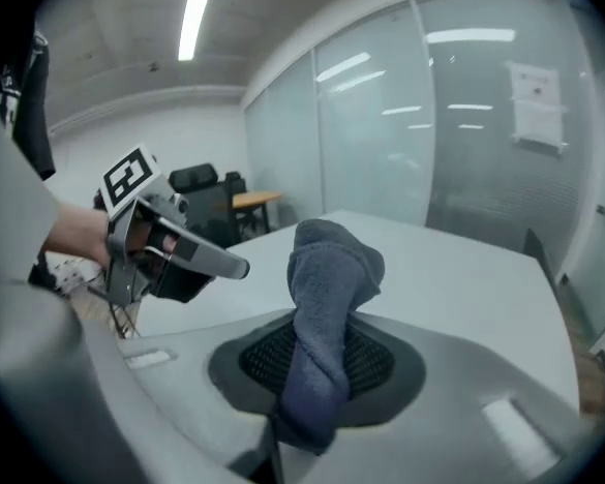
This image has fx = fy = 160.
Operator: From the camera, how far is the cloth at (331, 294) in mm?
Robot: 89 millimeters.
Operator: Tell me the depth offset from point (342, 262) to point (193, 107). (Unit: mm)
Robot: 2060 millimeters.
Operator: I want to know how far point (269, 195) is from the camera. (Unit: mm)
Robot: 1821 millimeters.
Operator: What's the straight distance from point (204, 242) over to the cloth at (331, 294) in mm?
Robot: 126 millimeters.
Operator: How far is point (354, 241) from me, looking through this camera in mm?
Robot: 113 millimeters.
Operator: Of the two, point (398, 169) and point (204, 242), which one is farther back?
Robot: Point (398, 169).
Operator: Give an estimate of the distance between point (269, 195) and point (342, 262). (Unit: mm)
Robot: 1863 millimeters.
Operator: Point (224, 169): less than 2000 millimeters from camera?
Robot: No.
